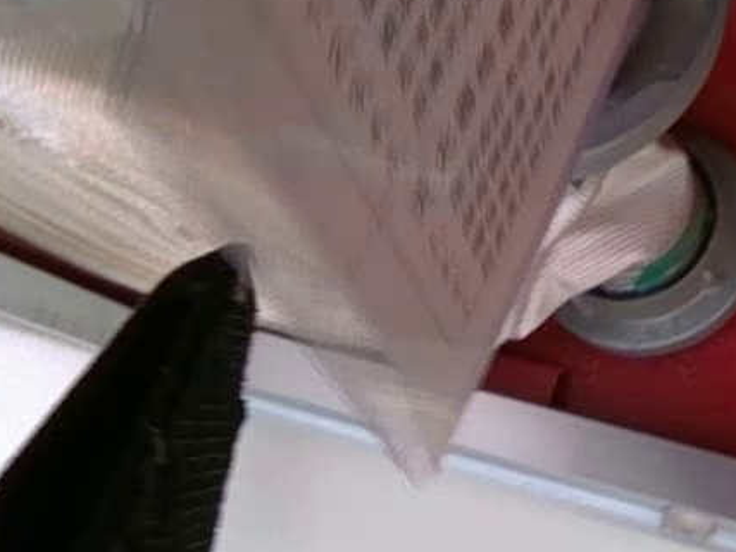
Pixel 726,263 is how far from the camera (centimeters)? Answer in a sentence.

Pixel 726,263 appears at a camera distance of 46.7 cm.

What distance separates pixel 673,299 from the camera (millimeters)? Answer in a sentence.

Pixel 673,299 lies at roughly 467 mm from the camera.

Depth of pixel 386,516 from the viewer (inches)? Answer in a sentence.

From the lens, pixel 386,516 is about 20.2 in away.

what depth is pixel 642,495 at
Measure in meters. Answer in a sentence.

The depth of pixel 642,495 is 0.424 m.

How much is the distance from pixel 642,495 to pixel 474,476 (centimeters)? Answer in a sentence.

Taking depth into account, pixel 642,495 and pixel 474,476 are 7.6 cm apart.

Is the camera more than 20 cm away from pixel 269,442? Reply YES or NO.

YES.

